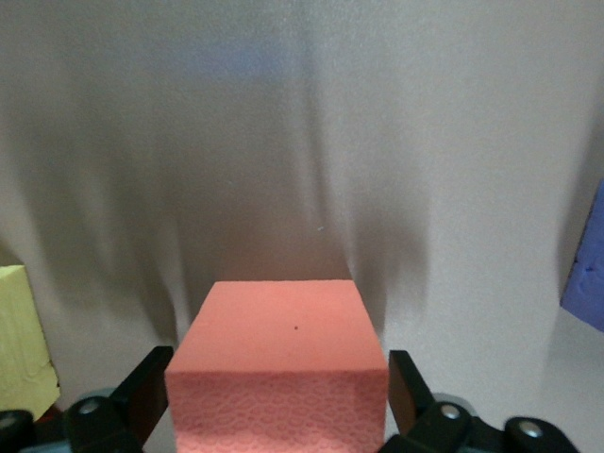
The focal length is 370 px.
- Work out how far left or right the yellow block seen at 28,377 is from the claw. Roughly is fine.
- Left by 4 in.
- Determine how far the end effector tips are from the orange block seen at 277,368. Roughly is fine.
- 3 in.
